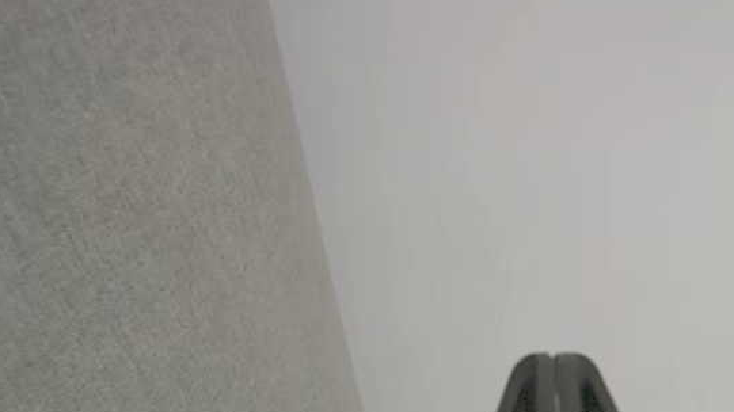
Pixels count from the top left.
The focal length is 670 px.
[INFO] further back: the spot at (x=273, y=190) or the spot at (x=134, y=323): The spot at (x=273, y=190)
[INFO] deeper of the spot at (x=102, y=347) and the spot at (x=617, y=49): The spot at (x=617, y=49)
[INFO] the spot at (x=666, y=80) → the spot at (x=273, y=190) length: 304mm
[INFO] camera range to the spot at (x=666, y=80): 475mm
